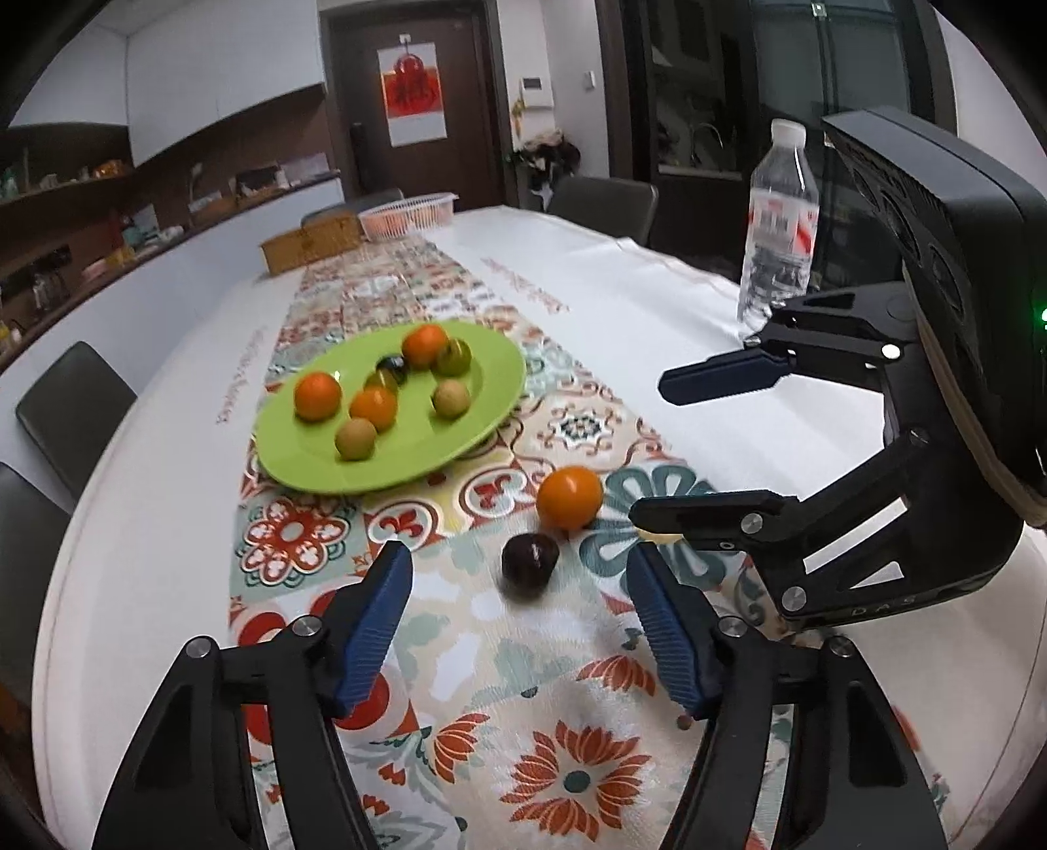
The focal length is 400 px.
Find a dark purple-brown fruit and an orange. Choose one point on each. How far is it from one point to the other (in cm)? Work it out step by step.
Dark purple-brown fruit: pixel (529, 559), depth ≈ 17.2 cm
Orange: pixel (572, 494), depth ≈ 19.2 cm
Offset in the image plane ≈ 3.4 cm
Depth offset = 19.2 − 17.2 = 2.0 cm
Distance = √(offset in the image plane² + depth offset²) = √(3.4² + 2.0²) = 3.9 cm
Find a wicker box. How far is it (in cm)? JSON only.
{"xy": [336, 234], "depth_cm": 82.0}
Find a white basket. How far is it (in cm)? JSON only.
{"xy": [405, 216], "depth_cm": 83.8}
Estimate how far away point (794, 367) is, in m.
0.131
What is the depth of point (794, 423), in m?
0.250
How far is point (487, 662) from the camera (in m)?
0.155
